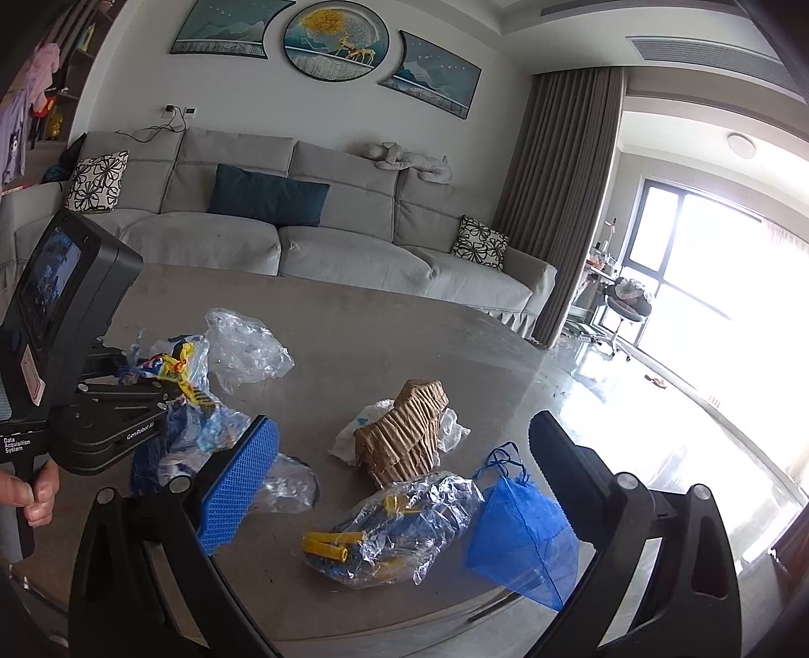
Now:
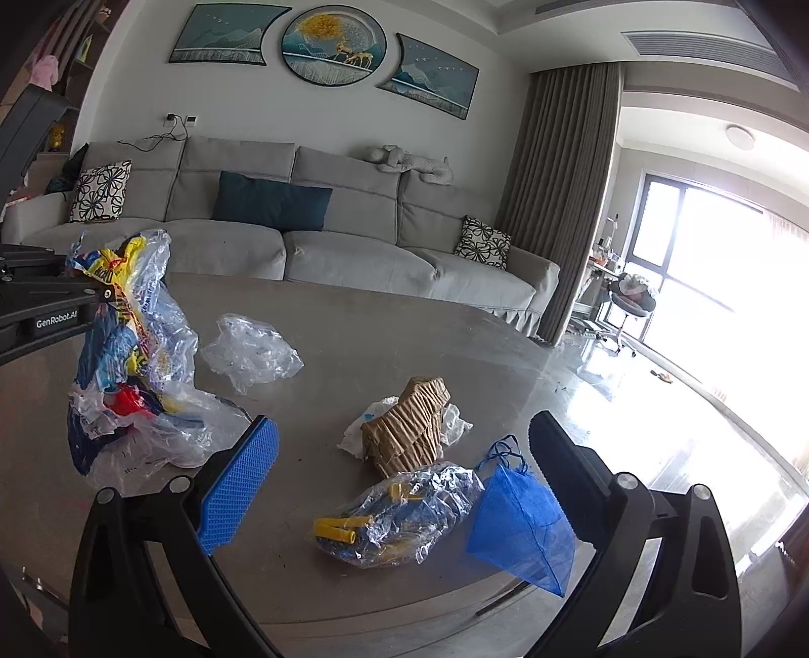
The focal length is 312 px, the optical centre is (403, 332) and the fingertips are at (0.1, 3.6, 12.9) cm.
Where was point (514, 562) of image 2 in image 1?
[514, 577]
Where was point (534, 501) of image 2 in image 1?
[537, 514]
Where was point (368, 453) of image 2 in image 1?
[362, 461]
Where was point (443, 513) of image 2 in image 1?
[441, 528]
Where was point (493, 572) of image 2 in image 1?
[492, 587]
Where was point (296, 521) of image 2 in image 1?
[285, 534]
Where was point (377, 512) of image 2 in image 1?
[371, 527]
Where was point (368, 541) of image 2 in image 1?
[361, 560]
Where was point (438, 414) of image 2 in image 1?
[435, 420]
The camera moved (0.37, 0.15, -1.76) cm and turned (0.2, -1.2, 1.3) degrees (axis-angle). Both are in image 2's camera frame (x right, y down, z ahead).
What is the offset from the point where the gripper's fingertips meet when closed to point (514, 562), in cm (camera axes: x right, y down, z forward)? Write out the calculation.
Same point in image 1: (514, 577)
Lens distortion: too large to triangulate
Estimated depth ≈ 17.3 cm
Right of the camera ≈ 8.2 cm
Down from the camera ≈ 17.0 cm
Offset = (right, down, depth) − fingertips = (8.2, 17.0, 17.3) − (0.1, 3.6, 12.9) = (8.1, 13.4, 4.4) cm
Between the fingers? no
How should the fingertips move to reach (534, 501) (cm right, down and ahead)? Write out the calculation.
Same point in image 1: (537, 514)
Lens distortion: too large to triangulate
Estimated depth ≈ 18.6 cm
Right of the camera ≈ 9.5 cm
Down from the camera ≈ 12.2 cm
Offset = (right, down, depth) − fingertips = (9.5, 12.2, 18.6) − (0.1, 3.6, 12.9) = (9.4, 8.6, 5.7) cm
Between the fingers? no
